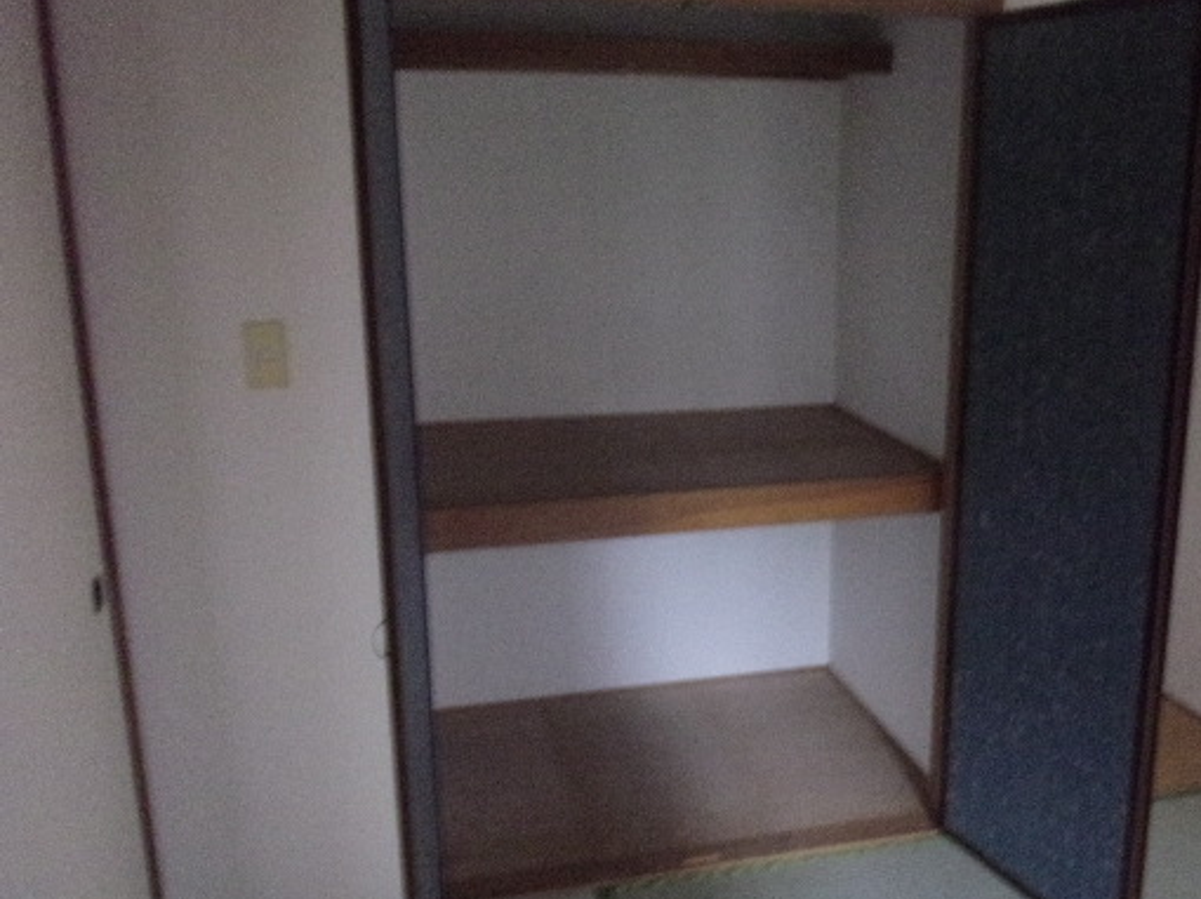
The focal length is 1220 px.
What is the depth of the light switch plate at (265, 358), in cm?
214.8
